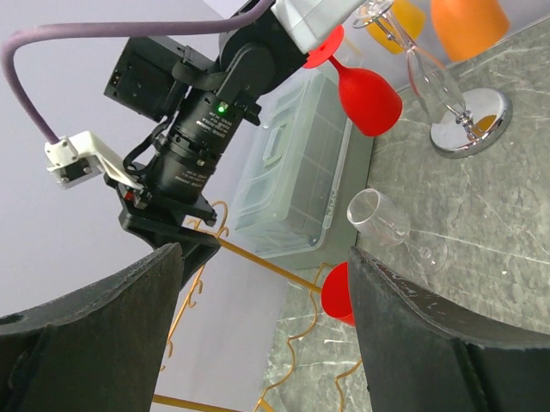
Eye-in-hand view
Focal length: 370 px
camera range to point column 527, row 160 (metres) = 0.566
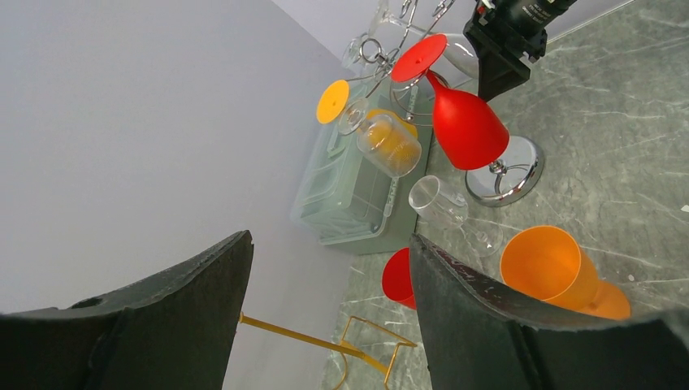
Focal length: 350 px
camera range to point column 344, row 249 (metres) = 0.859
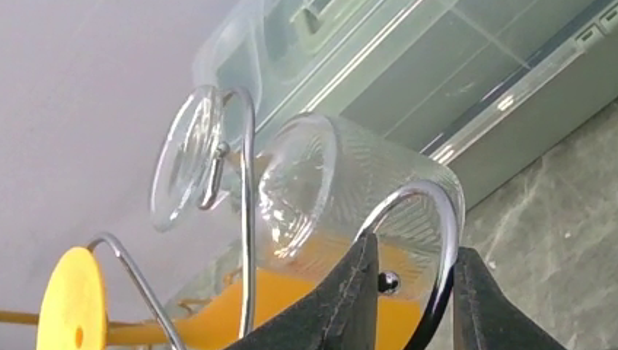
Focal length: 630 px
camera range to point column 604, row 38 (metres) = 0.388
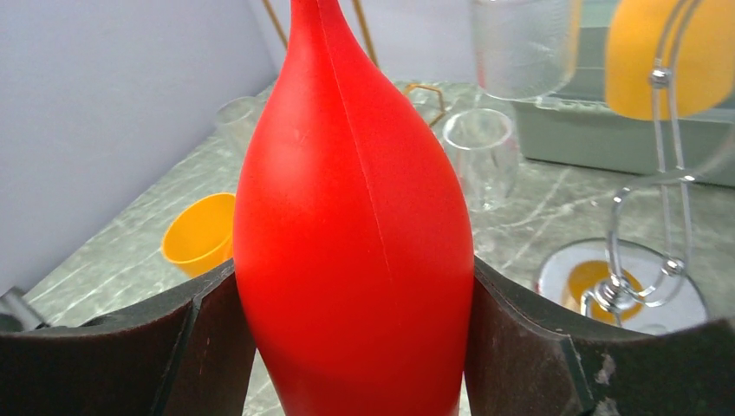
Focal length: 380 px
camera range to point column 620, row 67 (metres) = 0.275
